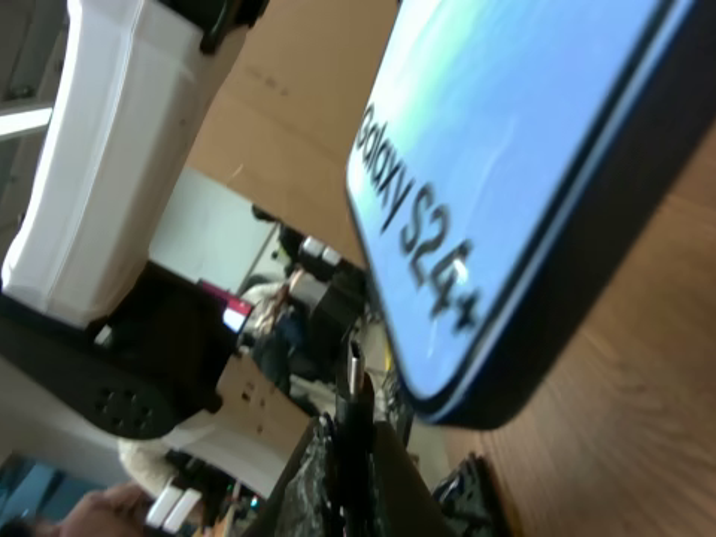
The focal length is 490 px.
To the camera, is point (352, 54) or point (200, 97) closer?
point (200, 97)

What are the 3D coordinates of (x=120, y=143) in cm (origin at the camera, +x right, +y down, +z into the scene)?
(-10.3, -5.4, 21.1)

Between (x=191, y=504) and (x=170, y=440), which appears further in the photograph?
(x=191, y=504)

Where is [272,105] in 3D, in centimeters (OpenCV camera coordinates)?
(-14.7, -28.0, 83.0)

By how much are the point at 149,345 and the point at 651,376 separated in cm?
41.8

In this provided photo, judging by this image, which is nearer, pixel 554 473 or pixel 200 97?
pixel 200 97

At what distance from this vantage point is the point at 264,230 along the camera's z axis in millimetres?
3803

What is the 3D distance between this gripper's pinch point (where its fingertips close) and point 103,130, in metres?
0.18

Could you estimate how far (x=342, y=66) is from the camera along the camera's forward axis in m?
0.81

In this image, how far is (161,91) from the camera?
19.8cm

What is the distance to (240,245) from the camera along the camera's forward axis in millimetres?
3831

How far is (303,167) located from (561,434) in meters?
0.60

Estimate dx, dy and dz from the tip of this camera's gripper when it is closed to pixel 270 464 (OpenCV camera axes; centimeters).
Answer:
(-6.3, 10.4, 24.6)

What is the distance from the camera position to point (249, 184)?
871 millimetres

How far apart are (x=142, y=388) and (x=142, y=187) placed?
0.389 ft

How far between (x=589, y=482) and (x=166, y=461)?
166.0 centimetres

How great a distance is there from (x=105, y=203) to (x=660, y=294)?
484mm

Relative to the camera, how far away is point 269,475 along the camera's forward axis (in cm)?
34.7

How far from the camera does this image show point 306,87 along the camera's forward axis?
0.82 meters

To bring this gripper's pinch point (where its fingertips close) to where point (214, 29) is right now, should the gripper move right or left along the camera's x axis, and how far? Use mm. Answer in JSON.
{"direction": "left", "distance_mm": 57}

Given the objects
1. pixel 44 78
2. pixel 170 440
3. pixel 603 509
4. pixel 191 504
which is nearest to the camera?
pixel 170 440

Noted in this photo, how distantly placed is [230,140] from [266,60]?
14.8 cm

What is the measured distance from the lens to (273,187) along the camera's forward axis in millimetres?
875

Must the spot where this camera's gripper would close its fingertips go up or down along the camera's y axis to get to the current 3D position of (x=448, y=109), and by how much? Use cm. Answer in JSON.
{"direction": "up", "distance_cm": 5.3}

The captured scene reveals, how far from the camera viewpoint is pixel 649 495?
0.38 meters

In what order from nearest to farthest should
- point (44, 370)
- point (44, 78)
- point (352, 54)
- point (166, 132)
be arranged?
point (166, 132) → point (44, 370) → point (352, 54) → point (44, 78)

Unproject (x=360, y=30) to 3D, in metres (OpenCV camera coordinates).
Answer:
(0.004, -0.395, 0.797)
